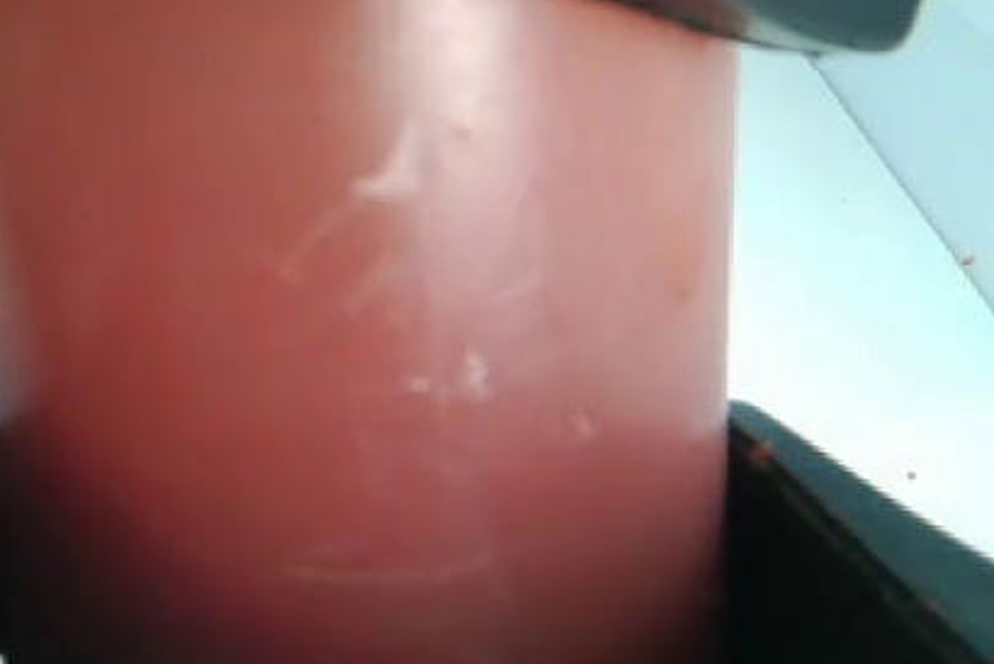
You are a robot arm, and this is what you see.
Q: whats the distance gripper tips -> the bottle @ column 334, row 366
Measure in centimetres. Number only.
A: 4.8
